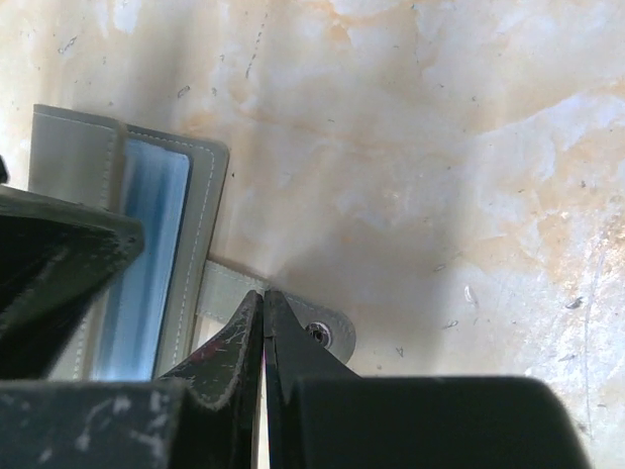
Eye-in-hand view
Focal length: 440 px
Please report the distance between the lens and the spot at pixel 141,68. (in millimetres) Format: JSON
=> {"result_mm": 163}
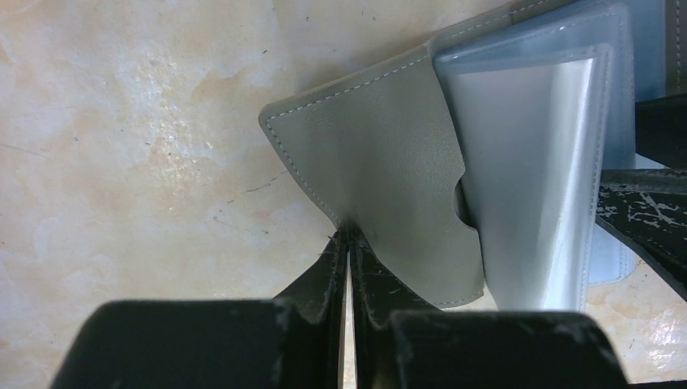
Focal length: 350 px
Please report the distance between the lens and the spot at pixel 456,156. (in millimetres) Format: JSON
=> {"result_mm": 137}
